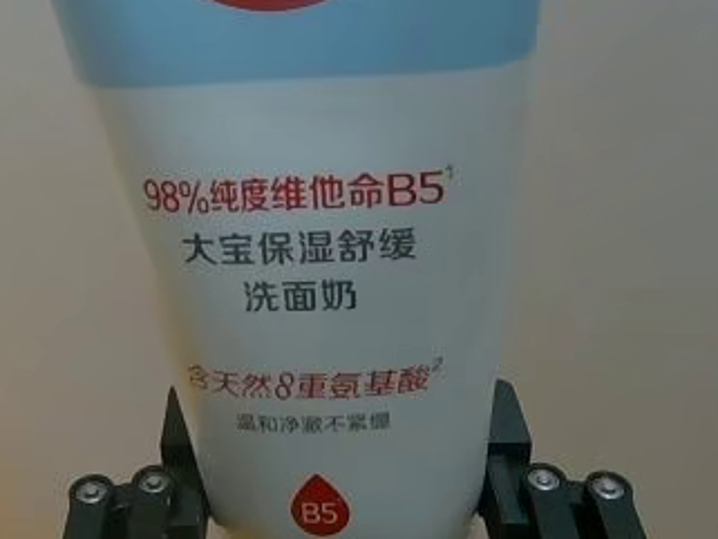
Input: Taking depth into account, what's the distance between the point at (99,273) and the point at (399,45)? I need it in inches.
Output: ~8.4 inches
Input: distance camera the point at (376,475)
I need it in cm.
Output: ~13.7 centimeters
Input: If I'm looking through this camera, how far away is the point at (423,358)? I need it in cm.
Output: ~13.0 centimeters
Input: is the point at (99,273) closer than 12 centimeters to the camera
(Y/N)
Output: N
